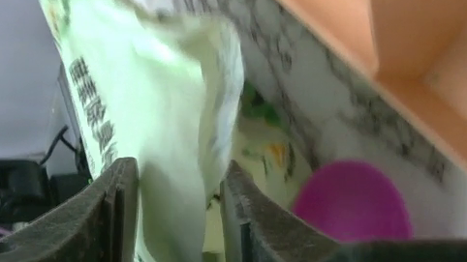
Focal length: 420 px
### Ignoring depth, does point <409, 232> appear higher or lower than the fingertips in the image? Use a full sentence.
Point <409, 232> is lower in the image.

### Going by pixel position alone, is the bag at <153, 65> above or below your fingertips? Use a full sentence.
The bag at <153, 65> appears above the fingertips in the frame.

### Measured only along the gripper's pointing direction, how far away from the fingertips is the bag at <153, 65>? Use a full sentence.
The approach depth from the fingertips to the bag at <153, 65> is about 0.030 m.

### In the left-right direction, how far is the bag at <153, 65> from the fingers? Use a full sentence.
The lateral offset of the bag at <153, 65> from the gripper fingertips is 0.009 m to the left.

